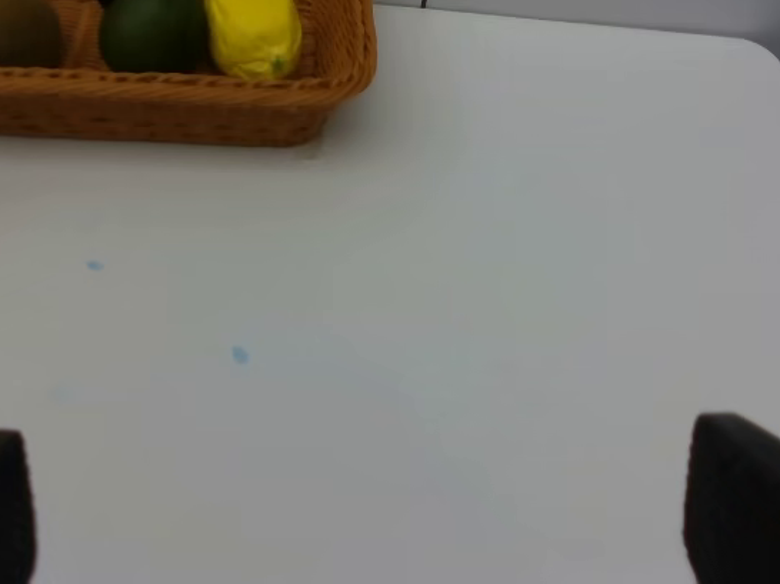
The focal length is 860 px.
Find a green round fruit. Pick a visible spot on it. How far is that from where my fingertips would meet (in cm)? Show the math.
Where the fingertips would meet: pixel (363, 468), depth ≈ 12.0 cm
Green round fruit: pixel (153, 30), depth ≈ 52.3 cm
Forward = object depth - fingertip depth = 52.3 - 12.0 = 40.3 cm
Right of the fingertips ≈ -11.2 cm
Down from the fingertips ≈ -16.2 cm
Straight-line distance = √(forward² + right² + down²) = √(40.3² + (-11.2)² + (-16.2)²) = 44.9 cm
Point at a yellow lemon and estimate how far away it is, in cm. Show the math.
Location: (255, 23)
Opposite edges: (211, 29), (297, 17)
Size in pixels = √((297 - 211)² + (29 - 17)²) = 87 px
True size ≈ 5.7 cm
Depth = focal length · true size / size in pixels = 860 · 5.7 / 87 = 56.3 cm
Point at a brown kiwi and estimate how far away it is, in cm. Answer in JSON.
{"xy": [13, 30], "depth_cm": 52.7}
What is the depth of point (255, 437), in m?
0.419
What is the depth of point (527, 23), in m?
0.690
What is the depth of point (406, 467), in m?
0.413
